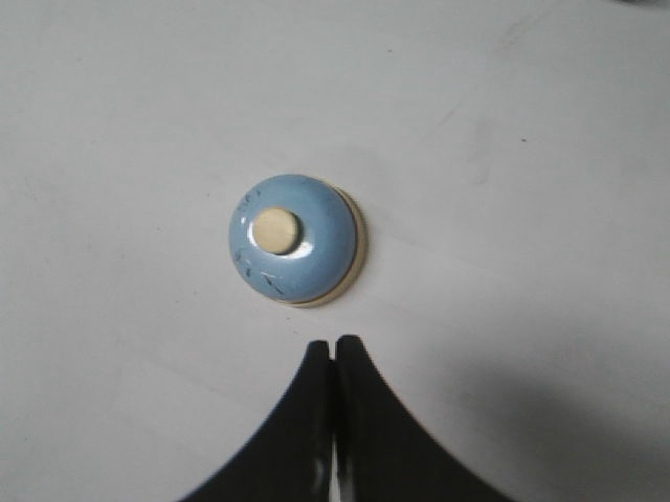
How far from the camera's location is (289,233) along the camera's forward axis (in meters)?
0.218

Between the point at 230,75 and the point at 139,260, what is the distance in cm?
11.1

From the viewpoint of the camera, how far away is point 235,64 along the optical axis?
280 millimetres

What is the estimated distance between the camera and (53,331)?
0.283 m

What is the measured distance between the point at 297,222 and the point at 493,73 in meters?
0.119

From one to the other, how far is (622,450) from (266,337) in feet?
0.532

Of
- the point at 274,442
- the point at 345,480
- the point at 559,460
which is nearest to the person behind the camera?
the point at 274,442

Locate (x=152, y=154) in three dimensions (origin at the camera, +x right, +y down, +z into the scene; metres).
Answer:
(-0.098, -0.046, 0.284)

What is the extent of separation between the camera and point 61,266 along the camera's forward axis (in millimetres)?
287

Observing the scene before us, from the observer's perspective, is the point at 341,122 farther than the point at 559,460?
Yes

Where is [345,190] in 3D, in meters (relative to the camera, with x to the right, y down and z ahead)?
(0.007, -0.024, 0.256)

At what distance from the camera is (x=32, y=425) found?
0.278m

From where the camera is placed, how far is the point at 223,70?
0.282 meters

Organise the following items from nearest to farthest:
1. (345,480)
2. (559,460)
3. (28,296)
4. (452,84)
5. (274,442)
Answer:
(274,442), (345,480), (559,460), (452,84), (28,296)

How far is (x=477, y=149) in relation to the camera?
9.60 inches

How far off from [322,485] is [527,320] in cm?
18.6

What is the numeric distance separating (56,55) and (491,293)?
0.282 m

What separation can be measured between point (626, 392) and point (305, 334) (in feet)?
0.462

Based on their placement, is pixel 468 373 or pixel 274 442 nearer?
pixel 274 442

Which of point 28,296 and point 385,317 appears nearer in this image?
point 385,317

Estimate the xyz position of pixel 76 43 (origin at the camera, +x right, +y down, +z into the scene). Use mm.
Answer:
(-151, -116, 308)

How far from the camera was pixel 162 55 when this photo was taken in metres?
0.293

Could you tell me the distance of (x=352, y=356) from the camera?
10.3cm
